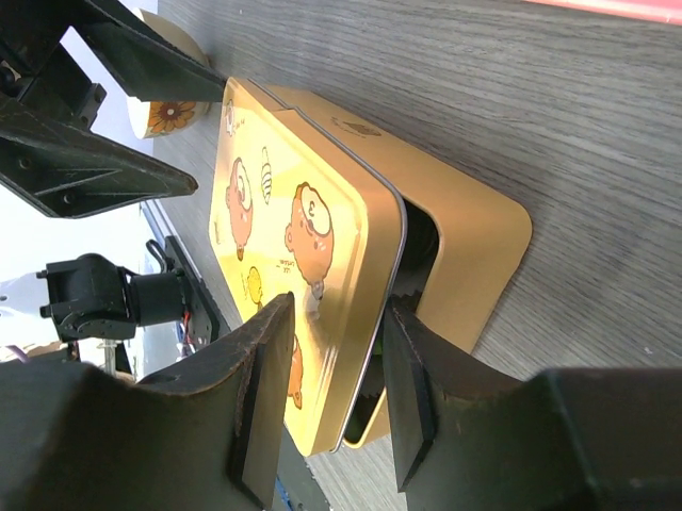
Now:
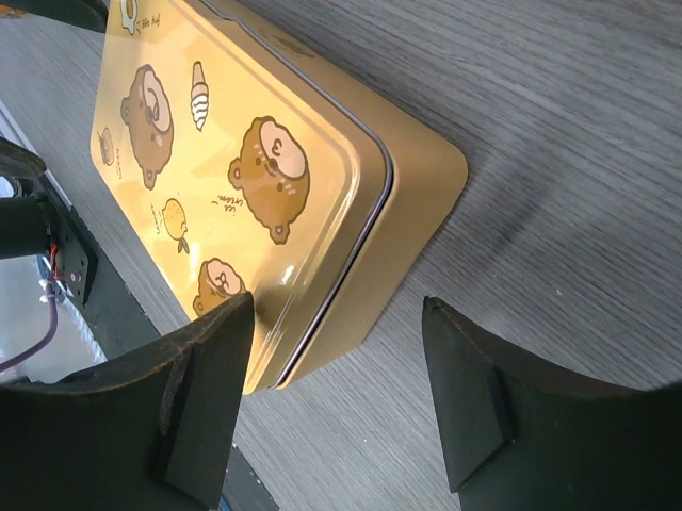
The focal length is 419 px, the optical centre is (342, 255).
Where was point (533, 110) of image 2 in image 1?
[590, 159]
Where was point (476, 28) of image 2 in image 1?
[524, 89]
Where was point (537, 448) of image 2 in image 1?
on the gripper
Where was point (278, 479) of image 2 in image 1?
out of view
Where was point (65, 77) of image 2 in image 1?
[198, 173]
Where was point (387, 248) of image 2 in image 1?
[446, 306]
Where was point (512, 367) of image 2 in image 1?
on the gripper
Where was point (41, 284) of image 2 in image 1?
[178, 347]
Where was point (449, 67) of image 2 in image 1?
[502, 128]
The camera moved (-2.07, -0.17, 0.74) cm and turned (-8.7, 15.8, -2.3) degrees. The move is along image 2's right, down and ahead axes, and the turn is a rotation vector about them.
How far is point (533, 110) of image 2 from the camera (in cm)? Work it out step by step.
Same point in image 1: (590, 159)
Lens distortion: small
Without the rotation = (590, 159) rotated by (8.7, -15.8, 2.3) degrees = (464, 111)
Shift in x = 464 - 533 = -69 px
Pixels from centre = 464 - 342 = 122 px
Depth = (focal length * move right - pixels from centre * move ahead) / shift = (419 * (-2.07) - 122 * 0.74) / (-69) = (-867.33 - 90.28) / (-69) = -957.61 / (-69) = 13.9 cm
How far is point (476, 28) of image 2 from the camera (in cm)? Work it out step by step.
Same point in image 1: (524, 89)
Lens distortion: small
Without the rotation = (524, 89) rotated by (8.7, -15.8, 2.3) degrees = (414, 32)
Shift in x = 414 - 476 = -62 px
Pixels from centre = 414 - 342 = 72 px
Depth = (focal length * move right - pixels from centre * move ahead) / shift = (419 * (-2.07) - 72 * 0.74) / (-62) = (-867.33 - 53.28) / (-62) = -920.61 / (-62) = 14.8 cm
